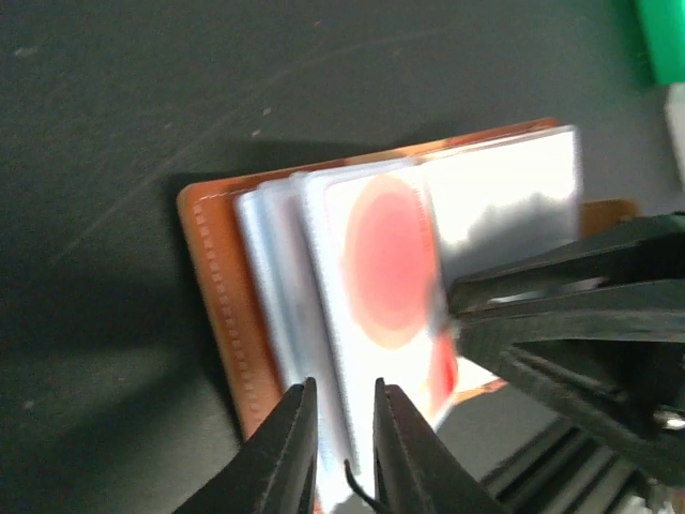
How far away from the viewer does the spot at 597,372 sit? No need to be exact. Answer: 14 cm
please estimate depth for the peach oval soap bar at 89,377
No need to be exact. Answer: not visible
